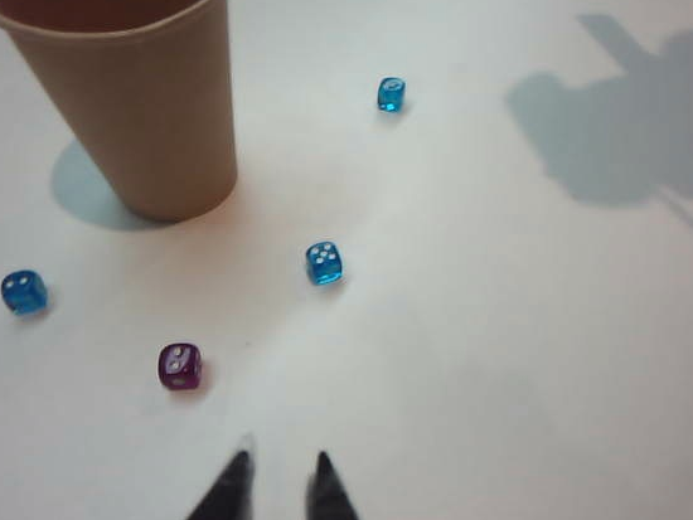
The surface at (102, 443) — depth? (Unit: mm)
186 millimetres
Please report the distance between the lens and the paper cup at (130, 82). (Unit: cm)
17.3 centimetres
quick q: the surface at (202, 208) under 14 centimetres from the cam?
No
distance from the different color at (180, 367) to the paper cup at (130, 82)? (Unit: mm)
92 millimetres
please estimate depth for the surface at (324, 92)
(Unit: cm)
28.7 centimetres
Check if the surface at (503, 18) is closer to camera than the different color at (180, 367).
No
